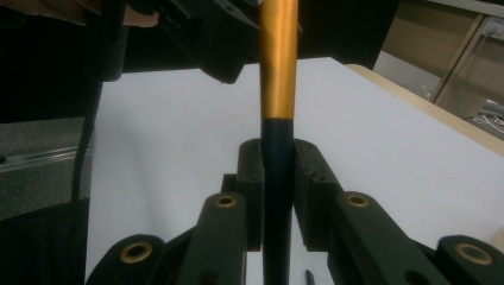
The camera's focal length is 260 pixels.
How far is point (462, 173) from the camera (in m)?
0.317
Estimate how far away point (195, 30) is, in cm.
9.0
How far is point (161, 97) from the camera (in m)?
0.395
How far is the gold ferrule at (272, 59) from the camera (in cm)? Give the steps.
Physical size ≈ 1.2 cm
Opposite edges: (260, 59), (296, 59)
Size in the image = 296 − 260 = 36 px
Distance = focal length × physical size / size in the image = 260 × 1.2 / 36 = 8.7 cm
